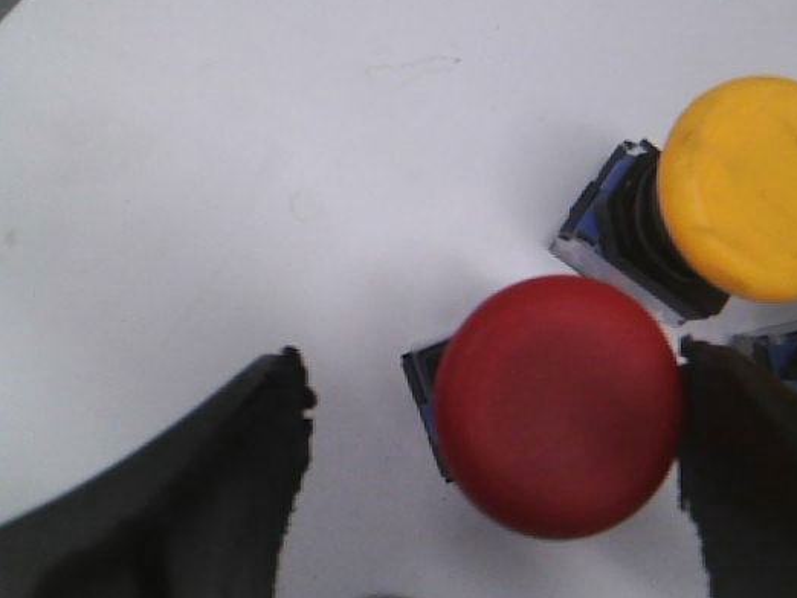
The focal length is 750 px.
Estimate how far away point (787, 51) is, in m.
0.213
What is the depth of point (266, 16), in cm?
18.9
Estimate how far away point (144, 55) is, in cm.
18.3
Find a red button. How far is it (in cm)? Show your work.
Pixel: (559, 406)
Opposite edges: (511, 285), (599, 532)
Apparent size = sqrt((599 - 511)^2 + (532 - 285)^2) = 262 px
Physical size ≈ 3.8 cm
Distance from the camera = focal length * physical size / apparent size = 750 * 3.8 / 262 = 10.9 cm
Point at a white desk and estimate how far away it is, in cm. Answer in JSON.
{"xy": [306, 80], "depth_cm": 18.8}
